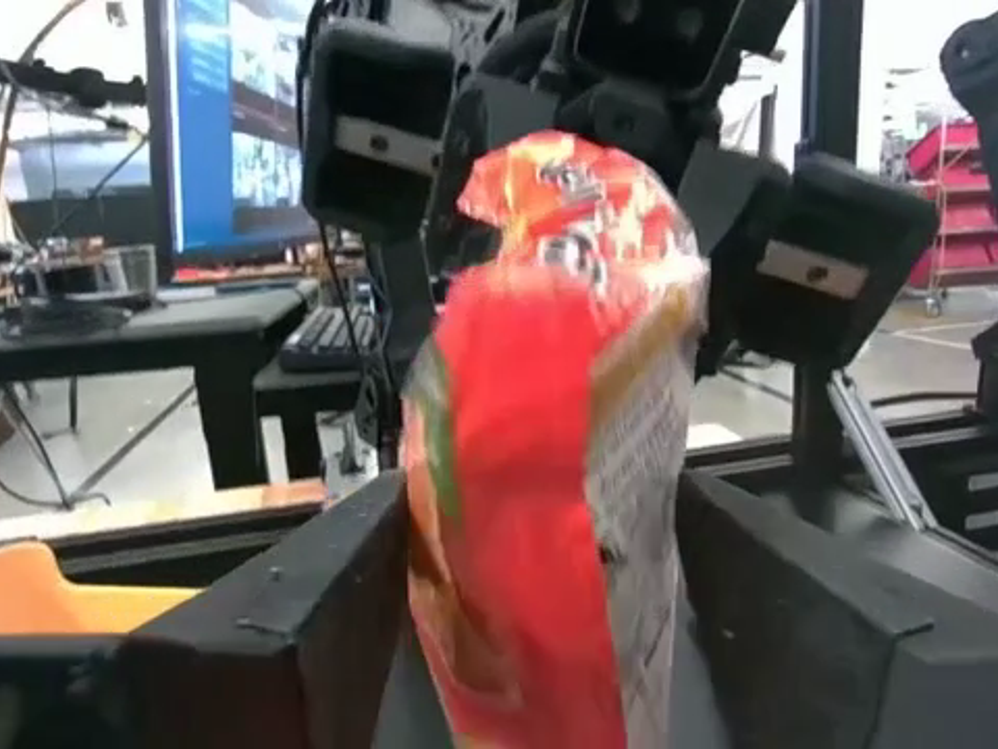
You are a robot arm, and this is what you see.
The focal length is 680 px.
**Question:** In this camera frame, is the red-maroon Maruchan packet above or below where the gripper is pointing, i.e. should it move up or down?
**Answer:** Up

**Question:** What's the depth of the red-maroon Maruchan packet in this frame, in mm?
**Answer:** 78 mm

